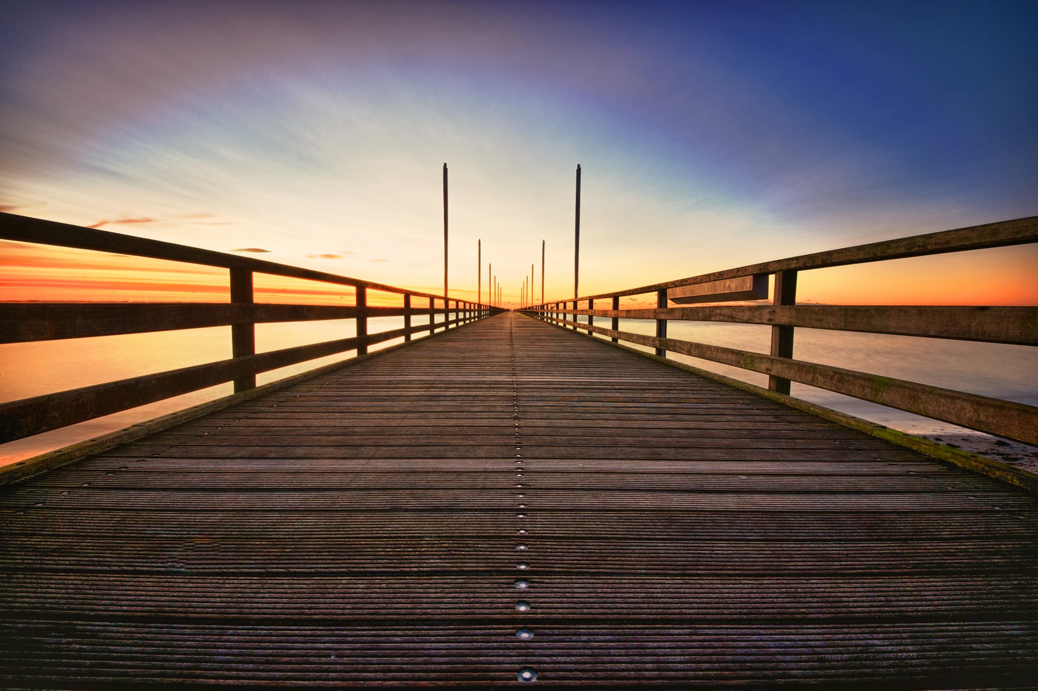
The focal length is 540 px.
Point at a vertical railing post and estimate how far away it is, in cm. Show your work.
Location: (243, 330)
Edge pixels: (241, 269), (244, 390)
Size in pixels = √((244 − 241)² + (390 − 269)²) = 121 px
Physical size ≈ 104.7 cm
Distance from the camera = focal length × physical size / size in pixels = 540 × 104.7 / 121 = 467.3 cm
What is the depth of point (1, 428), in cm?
281.3
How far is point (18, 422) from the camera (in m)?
2.888
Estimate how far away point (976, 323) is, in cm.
307.8
